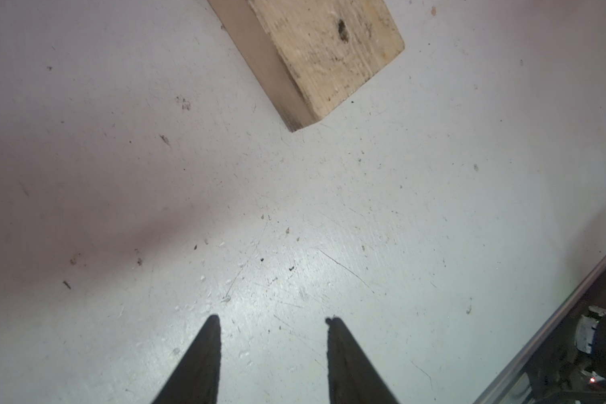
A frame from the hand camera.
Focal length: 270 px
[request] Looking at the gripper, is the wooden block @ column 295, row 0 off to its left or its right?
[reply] Right for the wooden block @ column 295, row 0.
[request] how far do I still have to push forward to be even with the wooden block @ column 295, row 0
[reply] 106 millimetres or so.
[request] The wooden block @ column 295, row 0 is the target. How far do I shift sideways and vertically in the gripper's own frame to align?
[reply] It's 13 millimetres to the right and 103 millimetres up.
